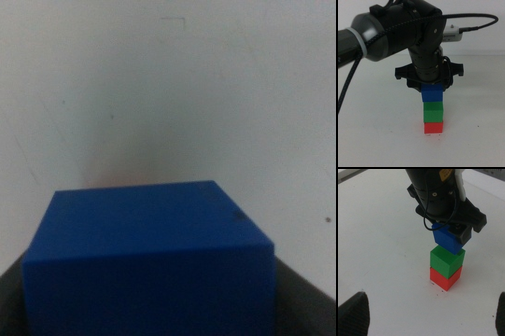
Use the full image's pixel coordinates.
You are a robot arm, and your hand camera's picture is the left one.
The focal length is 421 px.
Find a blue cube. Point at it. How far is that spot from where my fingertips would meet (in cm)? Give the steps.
Where the fingertips would meet: pixel (150, 271), depth ~ 11.9 cm
Blue cube: pixel (147, 257), depth ~ 11.7 cm
Ahead = object depth - fingertip depth = 11.7 - 11.9 = -0.2 cm
Right of the fingertips ~ -0.1 cm
Down from the fingertips ~ -0.5 cm
Total distance = sqrt(ahead**2 + right**2 + down**2) = sqrt((-0.2)**2 + (-0.1)**2 + (-0.5)**2) = 0.5 cm
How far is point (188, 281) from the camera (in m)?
0.117
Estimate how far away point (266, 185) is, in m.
0.258
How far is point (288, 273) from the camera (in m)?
0.094
